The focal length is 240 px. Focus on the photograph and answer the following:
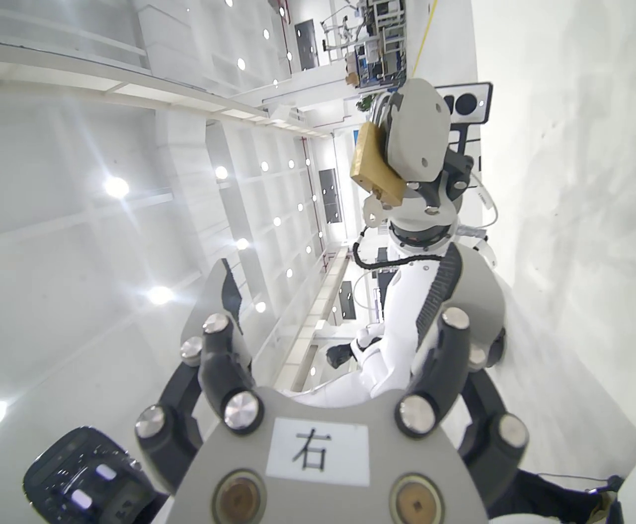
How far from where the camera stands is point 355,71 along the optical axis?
209.00 inches

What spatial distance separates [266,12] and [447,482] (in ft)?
27.880

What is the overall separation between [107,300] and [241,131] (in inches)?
159.16

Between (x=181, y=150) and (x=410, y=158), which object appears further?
(x=181, y=150)

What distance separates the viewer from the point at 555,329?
0.292 metres

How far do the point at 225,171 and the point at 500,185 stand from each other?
504.7 centimetres

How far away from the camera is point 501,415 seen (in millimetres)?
74

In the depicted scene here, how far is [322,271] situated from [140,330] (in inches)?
205.68

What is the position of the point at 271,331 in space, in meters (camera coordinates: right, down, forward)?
(-1.206, 1.950, 5.558)

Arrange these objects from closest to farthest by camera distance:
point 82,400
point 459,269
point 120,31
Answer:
point 459,269, point 82,400, point 120,31

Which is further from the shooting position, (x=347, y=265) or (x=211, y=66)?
(x=347, y=265)

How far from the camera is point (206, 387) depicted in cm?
7.6

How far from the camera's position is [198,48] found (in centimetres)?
405.7

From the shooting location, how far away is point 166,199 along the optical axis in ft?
11.453

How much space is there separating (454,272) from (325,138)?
7.488 metres

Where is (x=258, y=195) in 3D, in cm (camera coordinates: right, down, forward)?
(-148.7, -122.7, 551.1)

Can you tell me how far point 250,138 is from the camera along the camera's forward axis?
5.312 meters

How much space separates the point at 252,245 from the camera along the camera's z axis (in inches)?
203.63

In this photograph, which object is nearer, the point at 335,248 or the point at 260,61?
the point at 260,61

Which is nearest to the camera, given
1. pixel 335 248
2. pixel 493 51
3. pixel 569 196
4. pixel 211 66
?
pixel 569 196

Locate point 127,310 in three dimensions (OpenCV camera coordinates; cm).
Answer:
(-249.9, 80.1, 287.4)

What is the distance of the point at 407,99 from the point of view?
15.9cm

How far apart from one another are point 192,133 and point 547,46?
15.102ft
